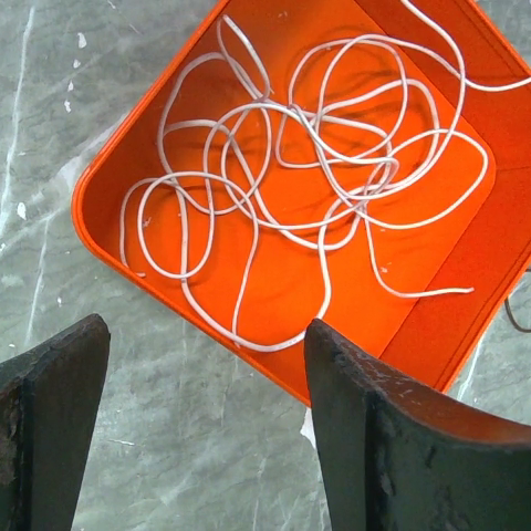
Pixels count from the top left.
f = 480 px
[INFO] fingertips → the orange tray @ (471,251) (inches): 7.3
